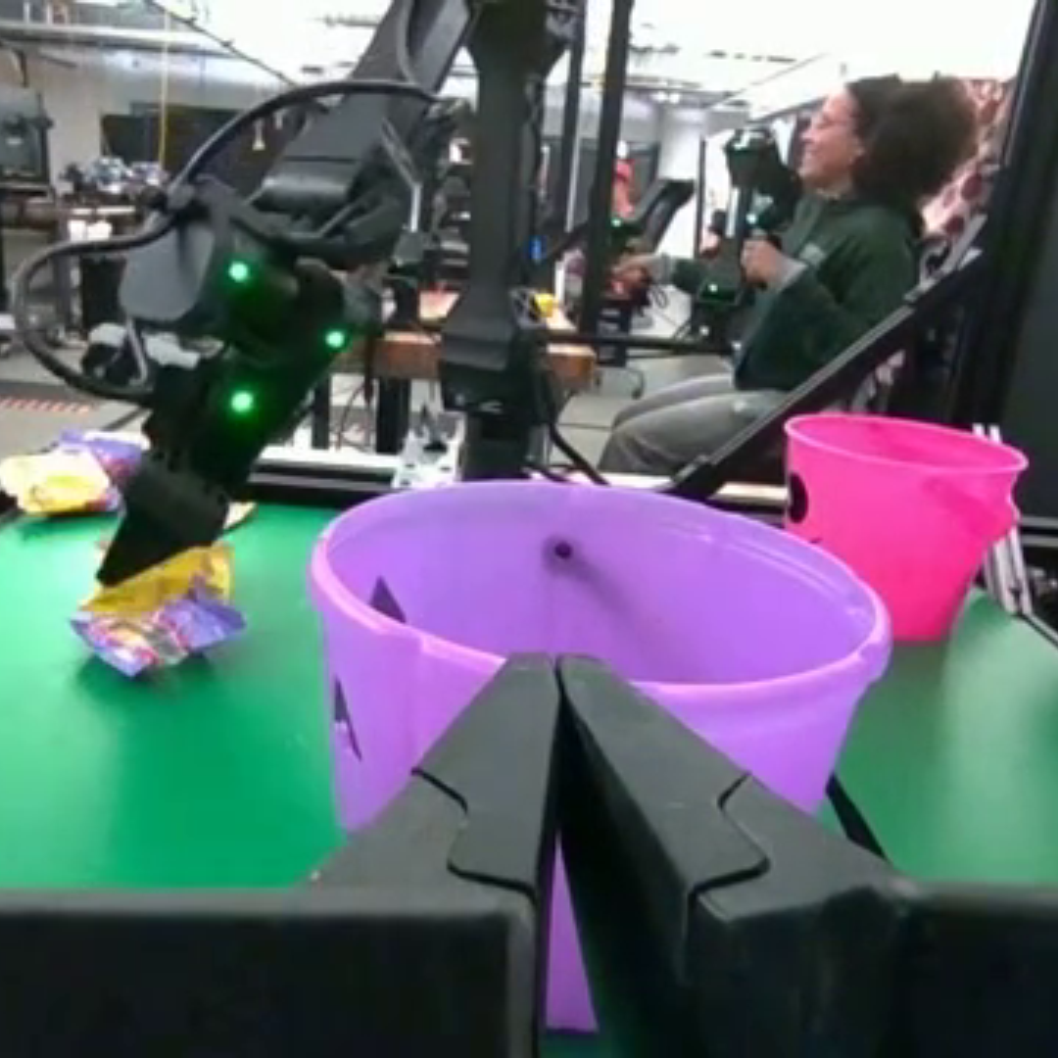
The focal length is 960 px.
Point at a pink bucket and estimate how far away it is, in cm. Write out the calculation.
Pixel: (903, 483)
Edge pixels: (792, 511), (992, 544)
Size in pixels = sqrt((992 - 792)**2 + (544 - 511)**2) = 203 px
Actual size ~ 11.4 cm
Depth = focal length * actual size / size in pixels = 960 * 11.4 / 203 = 53.9 cm
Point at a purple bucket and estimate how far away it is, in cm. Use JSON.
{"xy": [474, 574], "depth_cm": 37.7}
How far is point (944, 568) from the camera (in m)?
0.561
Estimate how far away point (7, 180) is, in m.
4.276
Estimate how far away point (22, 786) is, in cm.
39.6
